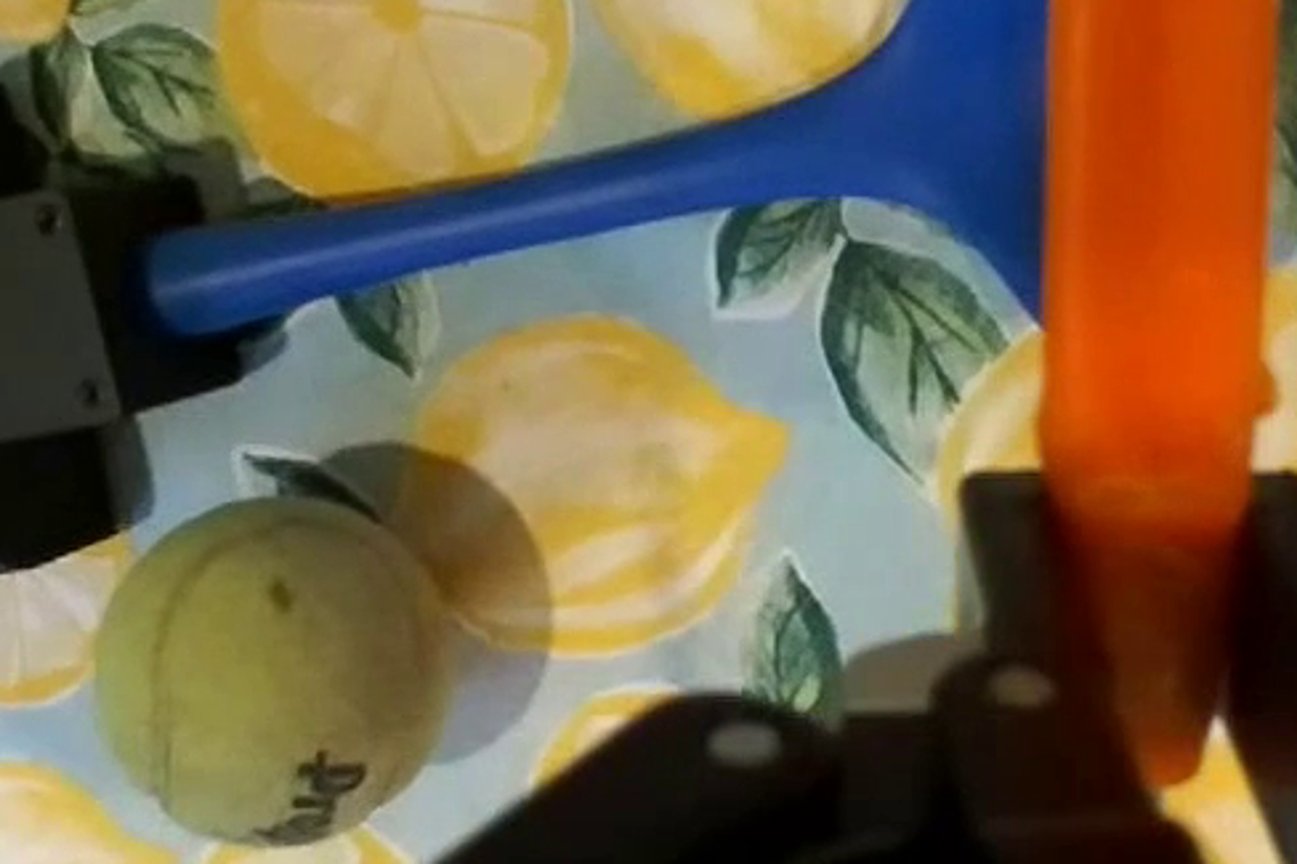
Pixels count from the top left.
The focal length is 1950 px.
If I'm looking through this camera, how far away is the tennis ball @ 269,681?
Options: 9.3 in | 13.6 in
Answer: 13.6 in
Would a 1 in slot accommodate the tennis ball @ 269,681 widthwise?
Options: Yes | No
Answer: No
